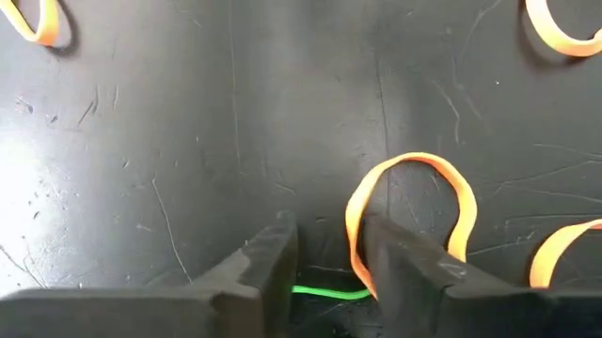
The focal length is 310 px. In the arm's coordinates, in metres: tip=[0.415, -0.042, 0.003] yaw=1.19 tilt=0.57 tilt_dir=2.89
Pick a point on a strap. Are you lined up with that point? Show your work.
Strap: at (47, 33)
Spot straight below the gripper: (331, 225)
Offset right in the picture ≈ -0.126 m
Offset up in the picture ≈ 0.086 m
Picture right, in the arm's axes = (cos(yaw), sin(yaw)) = (cos(1.19), sin(1.19)) = (0.372, 0.928)
Picture up, in the arm's axes = (-sin(yaw), cos(yaw)) = (-0.928, 0.372)
Move = offset right * picture right + offset up * picture up = -0.126 * (0.372, 0.928) + 0.086 * (-0.928, 0.372) = (-0.127, -0.085) m
Goal = tip + move = (0.415, -0.042) + (-0.127, -0.085) = (0.288, -0.127) m
Distance to move = sqrt((-0.127)^2 + (-0.085)^2) = 0.153 m
Lined up (within 0.02 m)? 0.153 >= 0.02, so no
